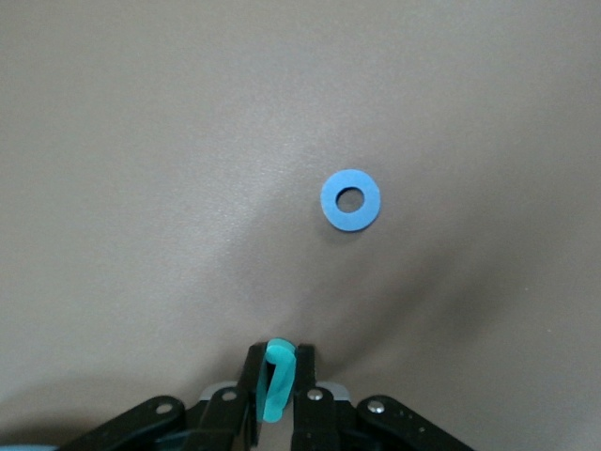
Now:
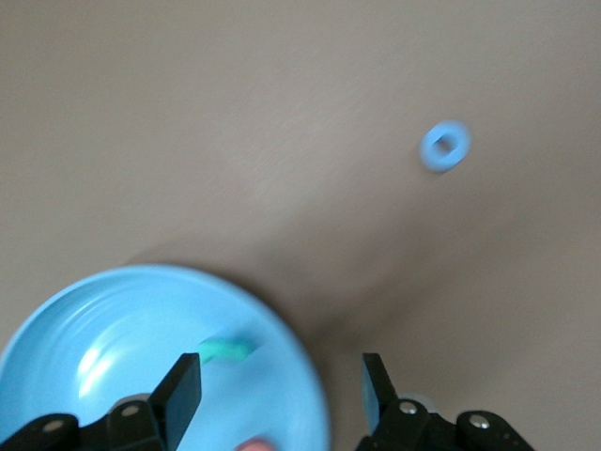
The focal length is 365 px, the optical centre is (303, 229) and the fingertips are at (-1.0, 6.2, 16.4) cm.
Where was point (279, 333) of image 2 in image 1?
out of view
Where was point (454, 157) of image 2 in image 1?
[364, 215]
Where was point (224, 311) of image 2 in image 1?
out of view
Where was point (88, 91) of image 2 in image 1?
out of view
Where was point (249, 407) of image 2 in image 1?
out of view
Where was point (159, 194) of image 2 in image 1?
out of view
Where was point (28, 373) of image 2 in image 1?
out of view
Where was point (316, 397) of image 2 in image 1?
out of view
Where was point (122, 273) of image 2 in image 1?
out of view
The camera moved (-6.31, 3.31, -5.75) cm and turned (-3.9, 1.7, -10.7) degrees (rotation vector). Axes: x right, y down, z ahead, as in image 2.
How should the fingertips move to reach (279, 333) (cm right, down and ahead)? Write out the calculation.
Match in image 1: out of view, so can't triangulate
Depth by eye ≈ 20.3 cm
Right of the camera = (x - centre x) · depth / focal length = (279 - 303) · 20.3 / 365 = -1.3 cm
Down from the camera = (y - centre y) · depth / focal length = (333 - 229) · 20.3 / 365 = 5.8 cm
Offset = (right, down, depth) - fingertips = (-1.3, 5.8, 20.3) - (-1.0, 6.2, 16.4) = (-0.3, -0.4, 3.9) cm
Would the fingertips close on that exact spot? no
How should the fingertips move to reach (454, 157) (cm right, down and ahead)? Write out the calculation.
Match in image 1: (364, 215)
Lens distortion: small
Corrected for the turn = (364, 215) rotated by (3.9, -1.7, 10.7) degrees = (357, 201)
Parallax in x = 357 - 454 = -97 px
Pixels from centre = 357 - 303 = 54 px
Depth = (focal length · move right - pixels from centre · move ahead) / parallax = (365 · (-6.31) - 54 · (-5.75)) / (-97) = (-2303.15 - (-310.5)) / (-97) = -1992.65 / (-97) = 20.5 cm
Right of the camera = (x - centre x) · depth / focal length = (454 - 303) · 20.5 / 365 = 8.5 cm
Down from the camera = (y - centre y) · depth / focal length = (157 - 229) · 20.5 / 365 = -4.0 cm
Offset = (right, down, depth) - fingertips = (8.5, -4.0, 20.5) - (-1.0, 6.2, 16.4) = (9.5, -10.2, 4.1) cm
Would the fingertips close on that exact spot? no
